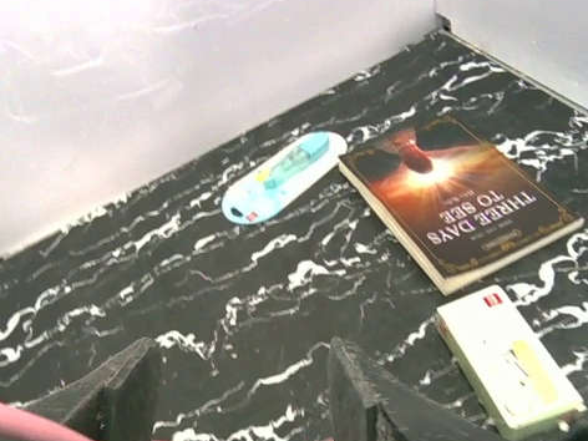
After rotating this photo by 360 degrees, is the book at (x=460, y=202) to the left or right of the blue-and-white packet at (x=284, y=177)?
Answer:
Right
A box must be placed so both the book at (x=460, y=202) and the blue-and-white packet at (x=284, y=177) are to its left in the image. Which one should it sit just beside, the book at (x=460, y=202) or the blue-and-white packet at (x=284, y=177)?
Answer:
The book
